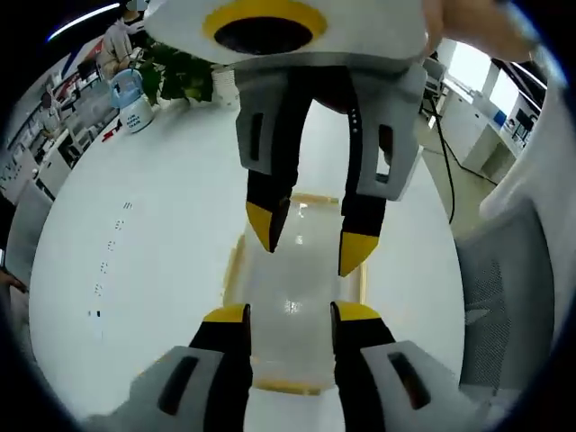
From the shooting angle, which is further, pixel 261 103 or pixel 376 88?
pixel 261 103

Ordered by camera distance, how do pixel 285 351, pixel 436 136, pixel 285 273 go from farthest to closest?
pixel 436 136, pixel 285 273, pixel 285 351

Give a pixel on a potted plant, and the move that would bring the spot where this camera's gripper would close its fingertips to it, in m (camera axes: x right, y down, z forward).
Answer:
(184, 72), offset (-0.240, -0.373, 0.160)

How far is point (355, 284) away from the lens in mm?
213

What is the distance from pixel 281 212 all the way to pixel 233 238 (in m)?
0.14

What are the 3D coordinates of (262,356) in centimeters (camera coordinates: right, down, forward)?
(-3.2, 15.4, 16.5)

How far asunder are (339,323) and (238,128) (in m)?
0.12

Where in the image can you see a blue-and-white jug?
(130, 103)

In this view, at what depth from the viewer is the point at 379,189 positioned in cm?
8.2

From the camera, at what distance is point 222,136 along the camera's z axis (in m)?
0.36

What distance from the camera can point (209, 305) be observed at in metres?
0.19

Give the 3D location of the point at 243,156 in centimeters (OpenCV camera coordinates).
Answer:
(-2.8, -3.5, 10.6)

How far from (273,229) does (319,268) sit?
0.383 ft

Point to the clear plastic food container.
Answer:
(298, 296)

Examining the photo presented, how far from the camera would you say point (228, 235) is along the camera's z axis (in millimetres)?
241

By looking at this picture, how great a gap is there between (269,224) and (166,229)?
0.21m

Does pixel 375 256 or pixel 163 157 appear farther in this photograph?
pixel 163 157

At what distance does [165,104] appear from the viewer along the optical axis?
1.527 feet

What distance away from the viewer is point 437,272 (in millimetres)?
218

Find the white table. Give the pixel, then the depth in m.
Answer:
(134, 271), 0.200 m

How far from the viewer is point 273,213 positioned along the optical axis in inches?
4.71
